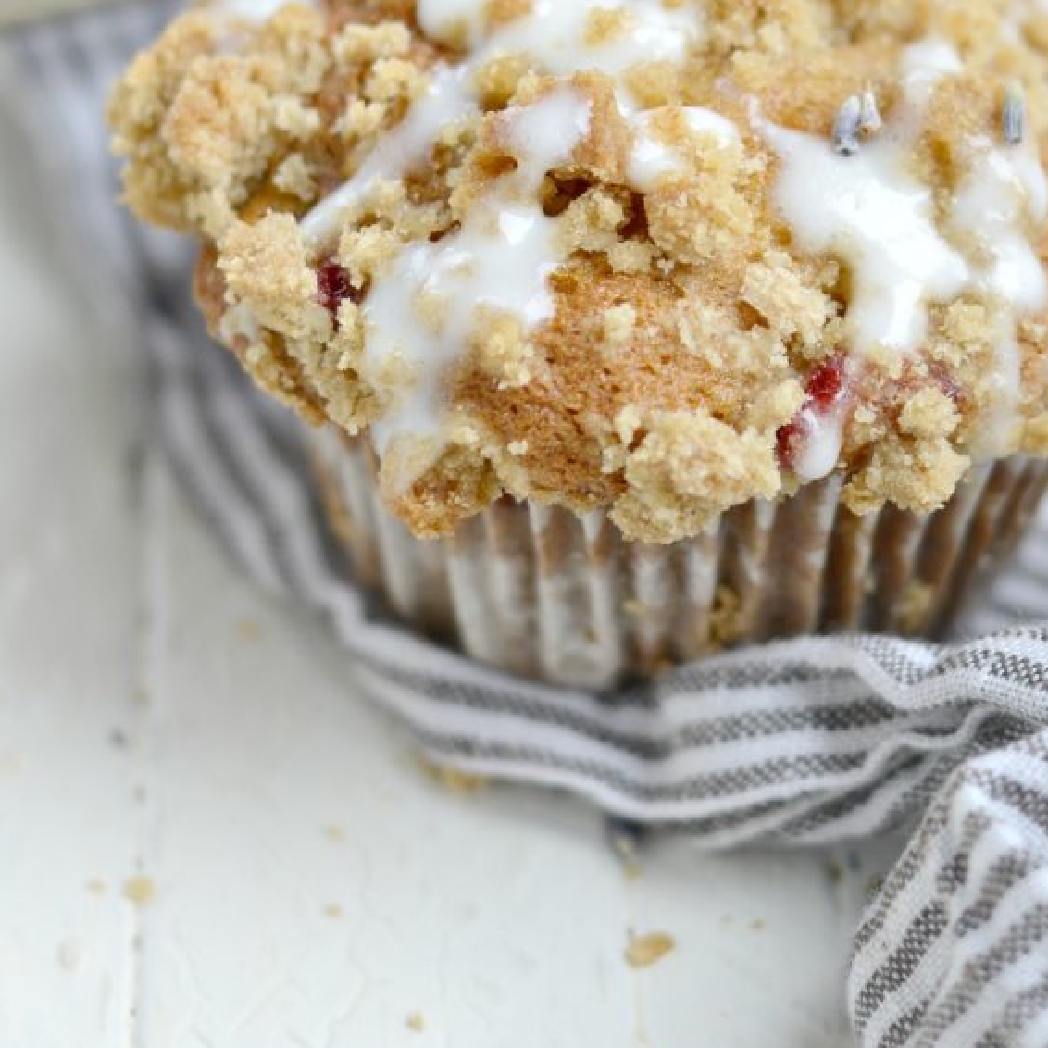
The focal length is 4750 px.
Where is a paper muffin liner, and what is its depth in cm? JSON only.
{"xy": [669, 589], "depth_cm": 35.5}
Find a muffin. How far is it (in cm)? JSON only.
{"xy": [673, 219], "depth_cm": 33.9}
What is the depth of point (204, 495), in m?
0.380
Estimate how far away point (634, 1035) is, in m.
0.349
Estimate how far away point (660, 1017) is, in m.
0.350
